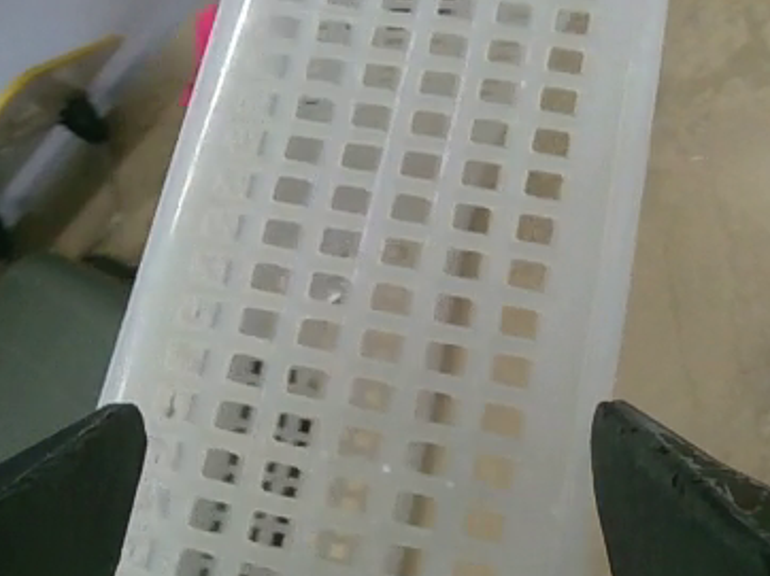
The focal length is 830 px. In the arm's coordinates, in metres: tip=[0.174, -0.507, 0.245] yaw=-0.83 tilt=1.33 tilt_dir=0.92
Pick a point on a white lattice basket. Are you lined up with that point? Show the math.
White lattice basket: at (400, 319)
Spot straight below the gripper: (443, 452)
Gap right in the picture ≈ -0.005 m
Gap up in the picture ≈ 0.028 m
Picture right, in the arm's axes = (cos(yaw), sin(yaw)) = (cos(-0.83), sin(-0.83)) = (0.675, -0.738)
Picture up, in the arm's axes = (-sin(yaw), cos(yaw)) = (0.738, 0.675)
Move = gap right * picture right + gap up * picture up = -0.005 * (0.675, -0.738) + 0.028 * (0.738, 0.675) = (0.017, 0.023) m
Goal = tip + move = (0.174, -0.507) + (0.017, 0.023) = (0.191, -0.484) m
Distance to move = sqrt(0.017^2 + 0.023^2) = 0.029 m
Lined up (within 0.02 m)? 0.029 >= 0.02, so no
